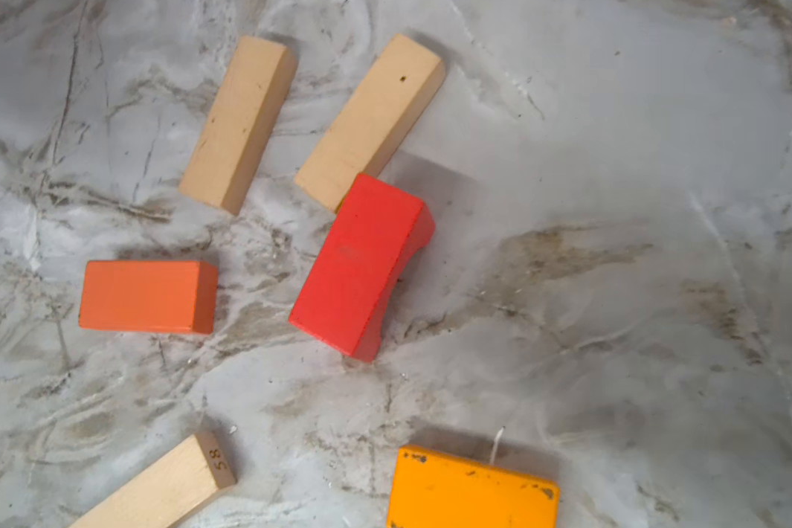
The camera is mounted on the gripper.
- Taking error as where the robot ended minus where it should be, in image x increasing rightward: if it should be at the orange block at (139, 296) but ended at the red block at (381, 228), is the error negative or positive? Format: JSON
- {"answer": "positive"}
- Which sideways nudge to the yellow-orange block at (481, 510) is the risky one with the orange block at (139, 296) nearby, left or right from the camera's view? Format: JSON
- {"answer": "left"}
